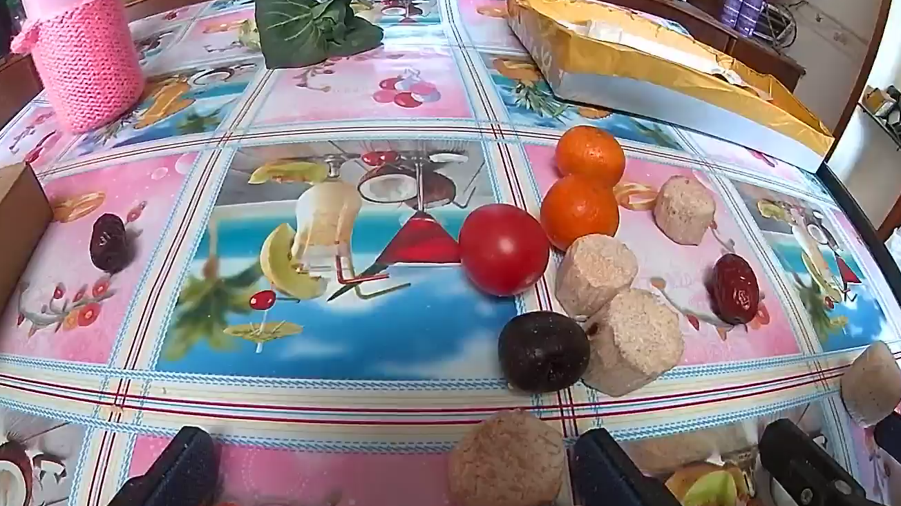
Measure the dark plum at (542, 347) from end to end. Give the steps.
Physical size ≈ 2.4 cm
Opposite edges: (537, 310), (550, 392)
Size in pixels = √((550 - 537)² + (392 - 310)²) = 83 px
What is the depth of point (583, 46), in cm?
20.0
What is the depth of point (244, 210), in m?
0.172
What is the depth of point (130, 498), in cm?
7.0
